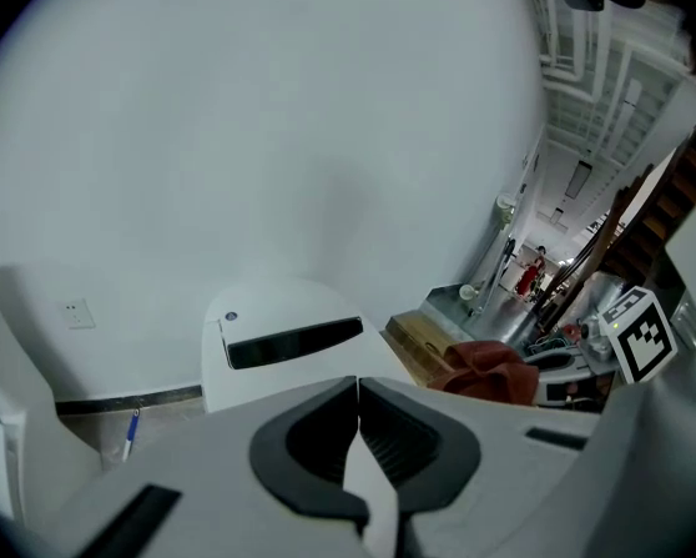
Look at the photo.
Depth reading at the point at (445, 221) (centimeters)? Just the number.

88.2

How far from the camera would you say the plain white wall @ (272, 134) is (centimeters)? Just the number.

30.8

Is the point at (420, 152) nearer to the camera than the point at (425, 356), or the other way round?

point at (420, 152)

